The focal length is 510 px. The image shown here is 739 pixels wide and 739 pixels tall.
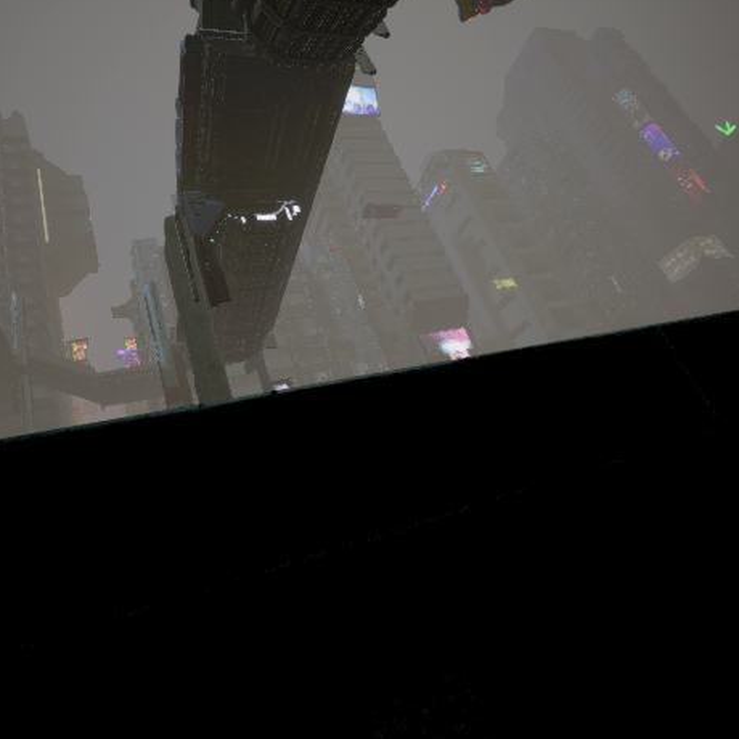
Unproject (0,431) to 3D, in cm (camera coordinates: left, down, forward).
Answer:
(3638, 602, 4795)

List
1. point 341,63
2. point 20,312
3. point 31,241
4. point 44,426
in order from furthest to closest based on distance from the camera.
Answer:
point 31,241, point 44,426, point 20,312, point 341,63

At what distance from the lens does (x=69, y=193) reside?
6882cm

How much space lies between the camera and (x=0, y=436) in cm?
4865

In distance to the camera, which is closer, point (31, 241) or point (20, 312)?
point (20, 312)

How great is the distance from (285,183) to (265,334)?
417 inches

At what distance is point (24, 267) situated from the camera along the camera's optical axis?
58.0 metres

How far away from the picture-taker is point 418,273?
2852 inches

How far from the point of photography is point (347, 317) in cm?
6991

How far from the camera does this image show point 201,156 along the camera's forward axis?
18685 mm

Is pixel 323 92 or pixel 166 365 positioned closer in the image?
pixel 323 92

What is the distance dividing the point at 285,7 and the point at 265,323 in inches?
680

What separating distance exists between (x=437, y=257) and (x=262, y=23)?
63.4 metres

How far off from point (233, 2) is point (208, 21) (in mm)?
1786

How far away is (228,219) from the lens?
19.4 meters

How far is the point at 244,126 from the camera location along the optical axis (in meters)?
17.9

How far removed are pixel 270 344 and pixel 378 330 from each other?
1639 inches

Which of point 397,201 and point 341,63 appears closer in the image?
point 341,63

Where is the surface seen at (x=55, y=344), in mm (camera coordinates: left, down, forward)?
(38002, -3119, 59365)

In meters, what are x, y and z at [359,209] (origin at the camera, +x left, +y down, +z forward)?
(1.76, -24.49, 78.68)

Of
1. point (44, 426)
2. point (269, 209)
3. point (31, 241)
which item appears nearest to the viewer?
point (269, 209)

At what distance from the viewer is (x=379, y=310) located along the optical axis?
2940 inches

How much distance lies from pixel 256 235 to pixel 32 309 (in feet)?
159
